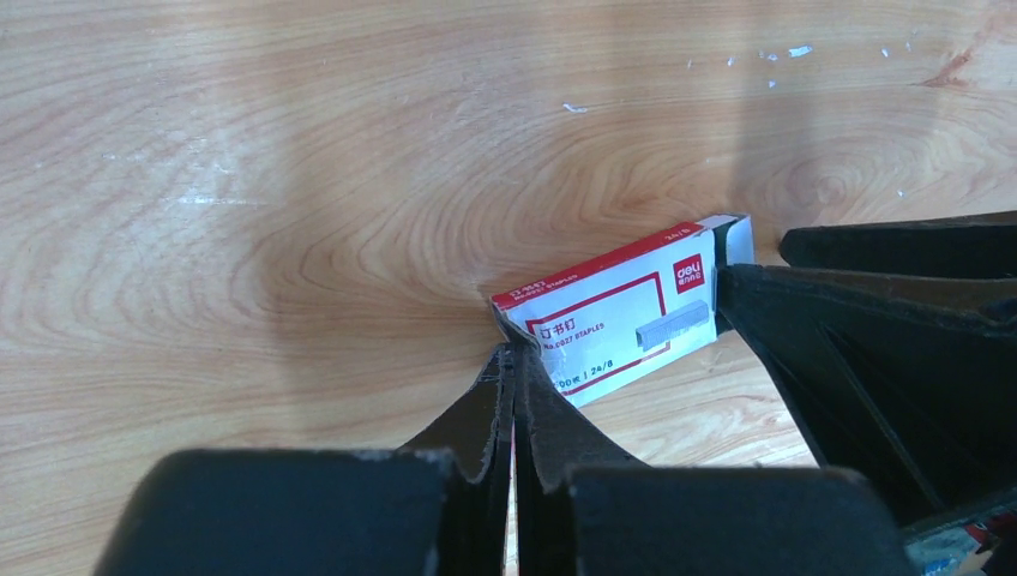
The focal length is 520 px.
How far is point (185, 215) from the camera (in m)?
0.112
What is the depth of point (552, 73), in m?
0.133
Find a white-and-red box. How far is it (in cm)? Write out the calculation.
Pixel: (615, 315)
Opposite edges: (615, 249), (661, 366)
Size in pixels = √((661 − 615)² + (366 − 249)²) = 126 px
Real size ≈ 3.9 cm
Distance from the camera = focal length × real size / size in pixels = 520 × 3.9 / 126 = 16.1 cm
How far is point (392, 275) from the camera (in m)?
0.133
